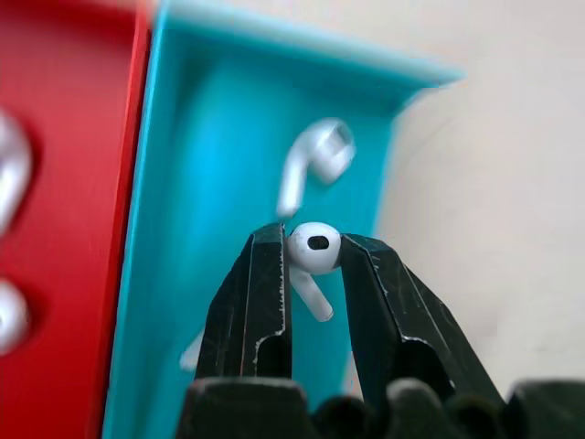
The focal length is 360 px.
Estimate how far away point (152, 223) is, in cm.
10.1
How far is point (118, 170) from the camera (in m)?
0.105
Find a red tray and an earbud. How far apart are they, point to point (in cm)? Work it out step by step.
Red tray: pixel (74, 55), depth ≈ 9.8 cm
Earbud: pixel (324, 146), depth ≈ 11.1 cm
Offset across the image ≈ 7.3 cm
Depth offset = 11.1 - 9.8 = 1.3 cm
Straight-line distance = √(offset across the image² + depth offset²) = √(7.3² + 1.3²) = 7.4 cm
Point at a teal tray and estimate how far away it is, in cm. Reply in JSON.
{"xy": [240, 81], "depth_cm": 10.8}
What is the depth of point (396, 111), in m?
0.117
